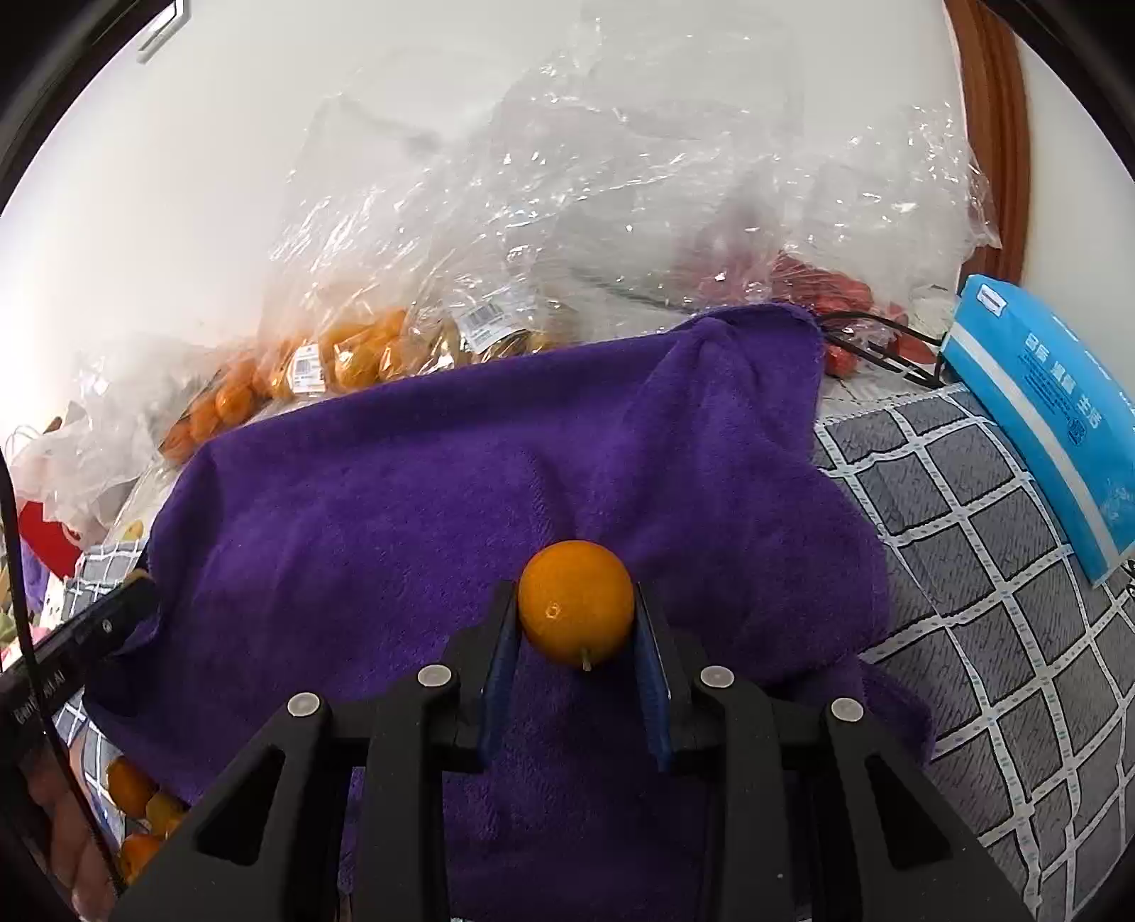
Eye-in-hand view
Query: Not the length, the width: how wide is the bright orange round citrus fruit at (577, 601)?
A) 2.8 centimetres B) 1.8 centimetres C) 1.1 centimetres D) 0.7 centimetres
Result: A) 2.8 centimetres
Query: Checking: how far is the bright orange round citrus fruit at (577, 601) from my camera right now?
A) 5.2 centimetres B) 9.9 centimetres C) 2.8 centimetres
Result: B) 9.9 centimetres
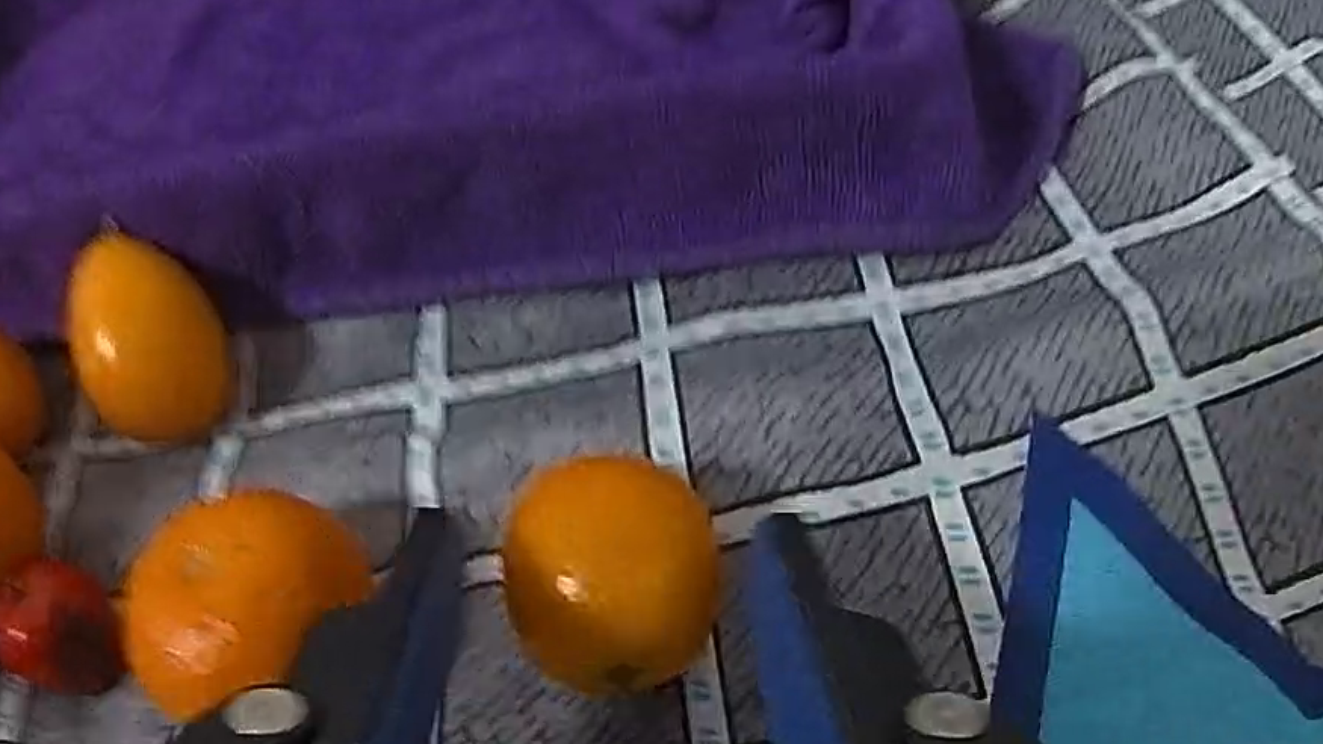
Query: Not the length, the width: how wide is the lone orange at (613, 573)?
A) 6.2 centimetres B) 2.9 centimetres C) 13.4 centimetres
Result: B) 2.9 centimetres
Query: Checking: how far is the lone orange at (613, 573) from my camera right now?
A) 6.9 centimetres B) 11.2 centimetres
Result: B) 11.2 centimetres
